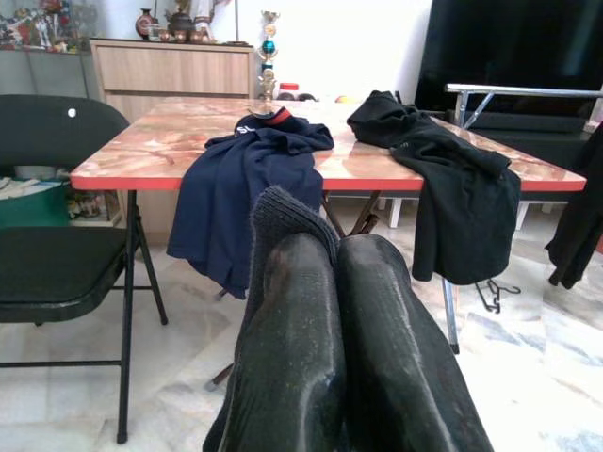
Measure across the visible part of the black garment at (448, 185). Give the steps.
Physical size ≈ 36.5 cm
Endpoints: (415, 107), (487, 278)
Apparent size = √((487 − 415)² + (278 − 107)²) = 186 px
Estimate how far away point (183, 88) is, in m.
1.439
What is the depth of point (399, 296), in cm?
6.8
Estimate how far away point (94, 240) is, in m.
0.977
